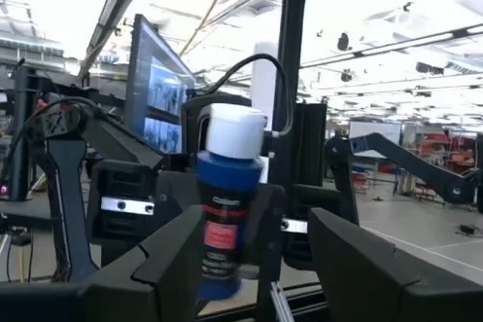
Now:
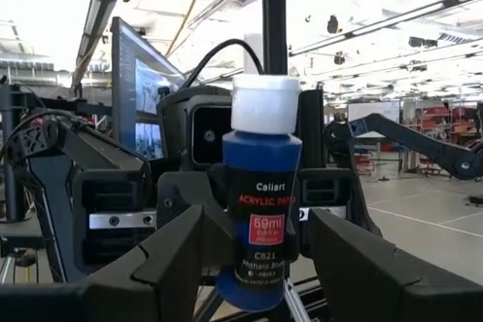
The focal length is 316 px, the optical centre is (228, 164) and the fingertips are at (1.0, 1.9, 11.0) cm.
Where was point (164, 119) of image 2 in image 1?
[189, 118]
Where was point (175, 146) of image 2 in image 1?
[192, 145]
